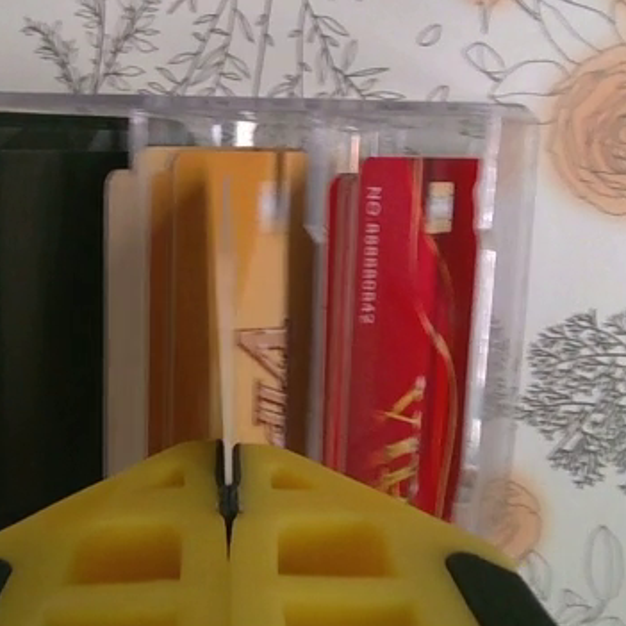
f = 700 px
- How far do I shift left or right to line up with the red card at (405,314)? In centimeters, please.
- 3.8 cm right
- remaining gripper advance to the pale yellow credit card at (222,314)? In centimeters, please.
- 4.2 cm
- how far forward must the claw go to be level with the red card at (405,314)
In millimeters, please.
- 52 mm
